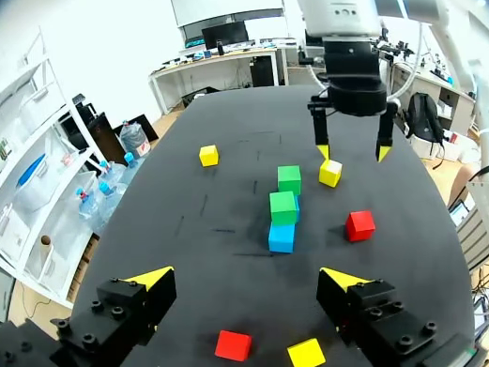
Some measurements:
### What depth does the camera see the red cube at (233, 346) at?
around 6 inches

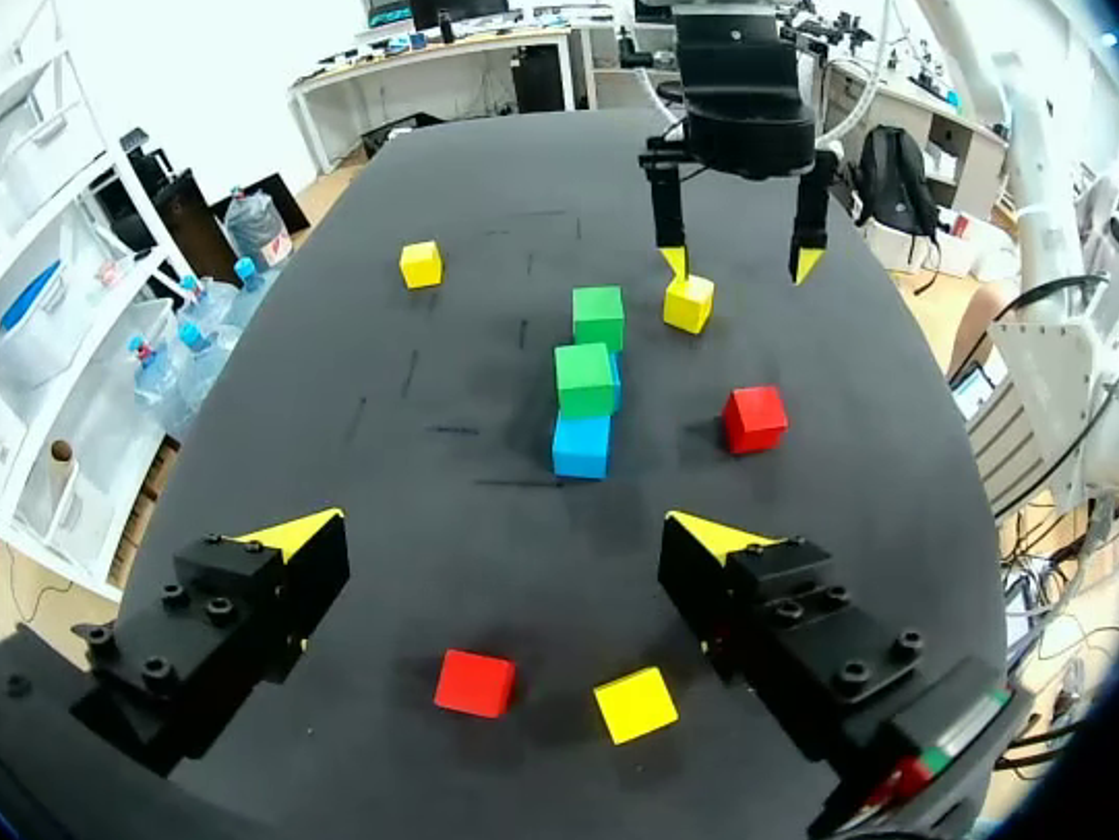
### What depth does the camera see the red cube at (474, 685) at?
around 6 inches

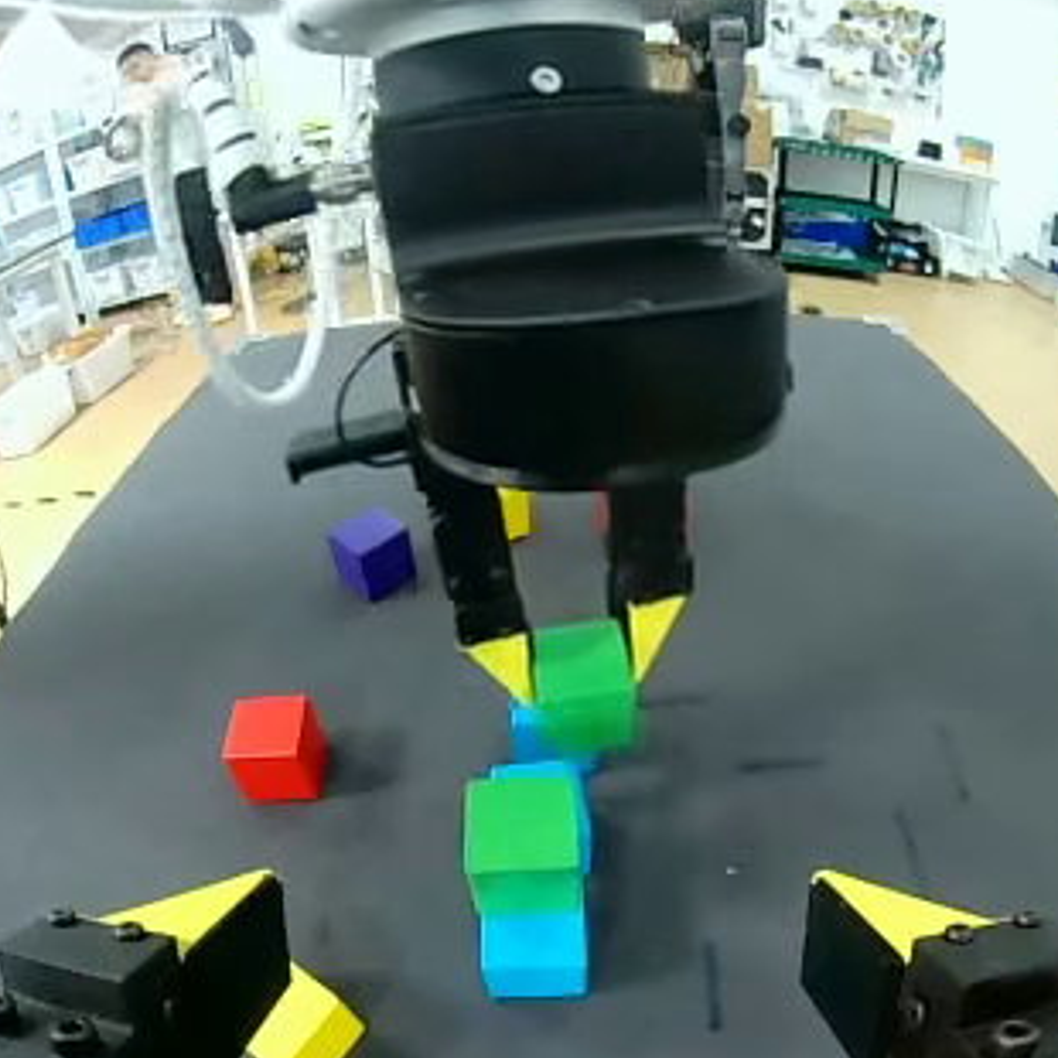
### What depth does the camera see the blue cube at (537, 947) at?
around 8 inches

